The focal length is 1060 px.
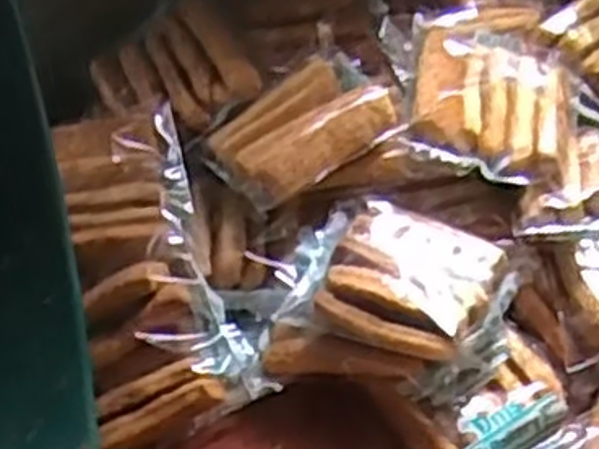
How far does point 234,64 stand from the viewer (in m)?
0.582

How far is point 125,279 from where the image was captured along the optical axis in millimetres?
498

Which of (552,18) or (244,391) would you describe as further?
(552,18)

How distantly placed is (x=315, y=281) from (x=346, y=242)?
25 millimetres

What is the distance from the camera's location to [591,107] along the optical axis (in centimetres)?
59.3

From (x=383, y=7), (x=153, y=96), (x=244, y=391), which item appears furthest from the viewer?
(x=383, y=7)

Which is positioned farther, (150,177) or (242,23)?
(242,23)

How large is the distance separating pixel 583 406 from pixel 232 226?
19.6 cm

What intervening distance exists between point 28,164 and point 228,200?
0.112 metres

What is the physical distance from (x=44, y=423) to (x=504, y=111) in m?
0.280

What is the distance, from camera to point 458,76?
569 mm

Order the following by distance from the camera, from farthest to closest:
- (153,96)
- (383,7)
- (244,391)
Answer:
(383,7) → (153,96) → (244,391)

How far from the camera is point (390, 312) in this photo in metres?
0.490

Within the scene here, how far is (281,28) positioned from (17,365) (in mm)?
255

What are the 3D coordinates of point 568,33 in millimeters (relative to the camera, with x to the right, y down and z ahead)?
(150, -105, 607)

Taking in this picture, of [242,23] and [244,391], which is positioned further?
[242,23]

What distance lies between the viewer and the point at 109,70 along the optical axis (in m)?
0.601

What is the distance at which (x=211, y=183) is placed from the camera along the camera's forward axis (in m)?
0.562

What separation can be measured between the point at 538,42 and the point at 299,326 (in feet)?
0.722

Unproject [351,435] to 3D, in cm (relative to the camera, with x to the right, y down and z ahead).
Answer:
(2.5, 10.4, 51.3)

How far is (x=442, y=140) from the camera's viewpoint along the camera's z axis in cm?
53.9

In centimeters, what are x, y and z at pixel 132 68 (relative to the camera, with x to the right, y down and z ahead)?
(-9.3, -8.5, 59.8)

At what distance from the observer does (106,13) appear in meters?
0.633
